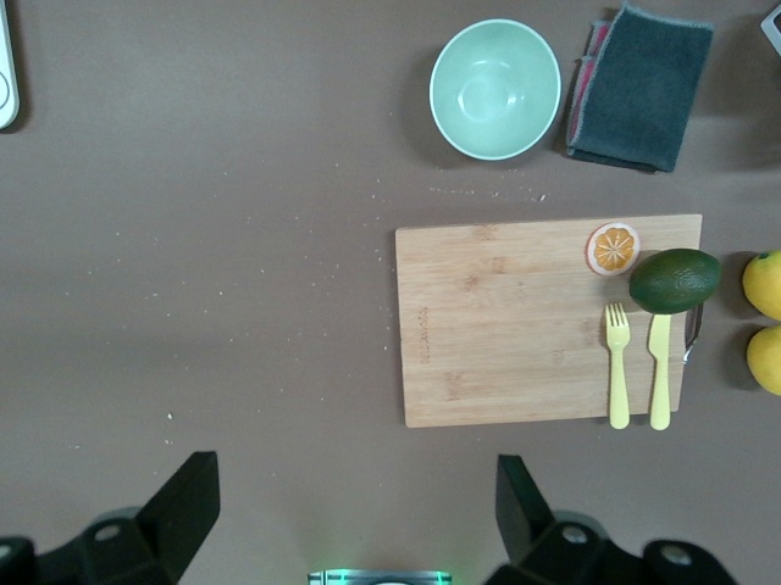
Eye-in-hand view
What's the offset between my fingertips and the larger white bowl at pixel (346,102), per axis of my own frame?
Larger white bowl not visible.

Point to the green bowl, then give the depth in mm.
(494,88), 462 mm

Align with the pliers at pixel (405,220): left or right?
No pliers in this image.

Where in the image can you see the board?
(548,318)

